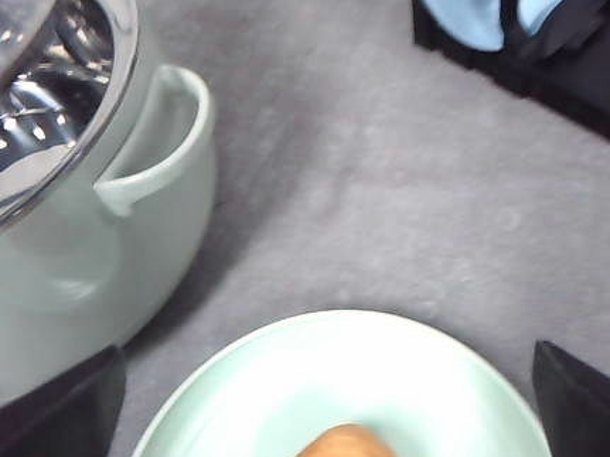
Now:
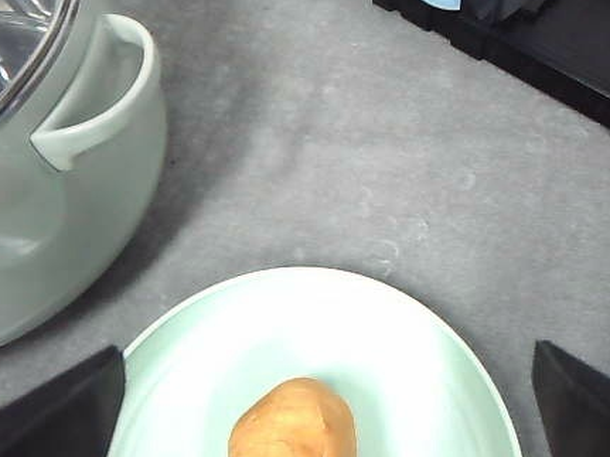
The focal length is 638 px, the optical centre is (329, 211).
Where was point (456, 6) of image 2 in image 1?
[498, 46]
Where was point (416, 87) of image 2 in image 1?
[458, 126]
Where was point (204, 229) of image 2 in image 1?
[250, 270]
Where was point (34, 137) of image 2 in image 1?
[96, 187]
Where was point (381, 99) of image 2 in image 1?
[423, 139]
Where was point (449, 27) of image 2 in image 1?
[491, 66]
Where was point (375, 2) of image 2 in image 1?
[417, 42]
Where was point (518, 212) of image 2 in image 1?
[565, 253]
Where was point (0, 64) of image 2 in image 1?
[58, 113]
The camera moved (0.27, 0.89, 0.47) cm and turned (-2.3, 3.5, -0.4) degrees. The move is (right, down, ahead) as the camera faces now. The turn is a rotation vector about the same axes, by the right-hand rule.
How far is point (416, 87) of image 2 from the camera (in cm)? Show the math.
In image 1: (458, 126)
Lens distortion: small
Corrected for the turn = (458, 126) rotated by (2.3, -3.5, 0.4) degrees = (419, 102)
Shift in y = 102 − 87 = 15 px
Pixels from centre = 102 − 211 = -109 px
Depth = (focal length × move down − pixels from centre × move ahead) ÷ shift = (638 × 0.89 − (-109) × 0.47) ÷ 15 = (567.82 − (-51.23)) ÷ 15 = 619.05 ÷ 15 = 41.3 cm
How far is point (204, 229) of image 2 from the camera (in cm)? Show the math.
In image 1: (250, 270)
Lens distortion: small
Corrected for the turn = (250, 270) rotated by (2.3, -3.5, 0.4) degrees = (210, 244)
Shift in y = 244 − 229 = 15 px
Pixels from centre = 244 − 211 = 33 px
Depth = (focal length × move down − pixels from centre × move ahead) ÷ shift = (638 × 0.89 − 33 × 0.47) ÷ 15 = (567.82 − 15.51) ÷ 15 = 552.31 ÷ 15 = 36.8 cm
